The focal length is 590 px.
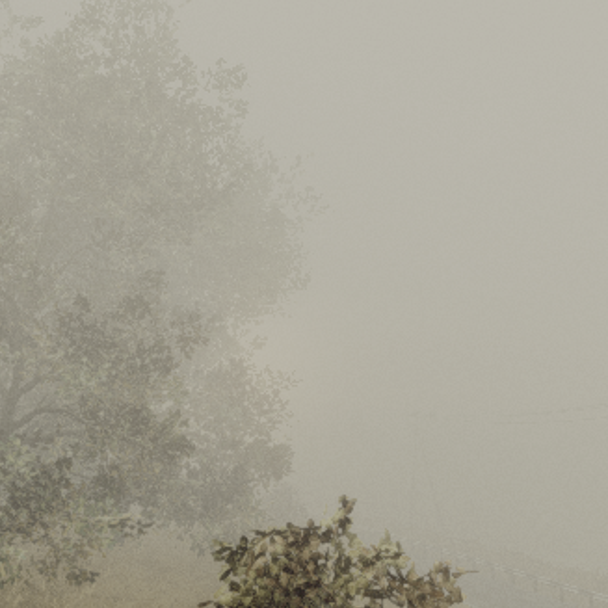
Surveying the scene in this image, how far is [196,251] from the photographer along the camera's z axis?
86.1ft

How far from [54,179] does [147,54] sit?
4589 millimetres

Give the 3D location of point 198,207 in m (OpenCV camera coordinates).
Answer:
(-3.29, -2.98, 17.49)

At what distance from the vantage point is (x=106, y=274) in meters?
21.2

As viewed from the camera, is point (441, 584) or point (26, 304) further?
point (26, 304)

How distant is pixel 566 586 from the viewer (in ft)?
105

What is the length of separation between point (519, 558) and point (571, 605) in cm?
687

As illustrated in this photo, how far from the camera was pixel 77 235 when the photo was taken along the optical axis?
22066mm

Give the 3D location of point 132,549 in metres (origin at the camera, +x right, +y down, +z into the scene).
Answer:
(-7.45, 10.31, 25.35)

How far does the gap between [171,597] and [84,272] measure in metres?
11.5

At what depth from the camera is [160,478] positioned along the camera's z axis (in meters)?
18.8

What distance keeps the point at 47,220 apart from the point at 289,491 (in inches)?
1100

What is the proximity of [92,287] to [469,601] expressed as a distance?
800 inches

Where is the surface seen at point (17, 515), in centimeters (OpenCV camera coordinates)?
(-622, 450, 1247)

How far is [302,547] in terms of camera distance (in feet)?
24.8

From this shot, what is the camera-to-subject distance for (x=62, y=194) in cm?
1616
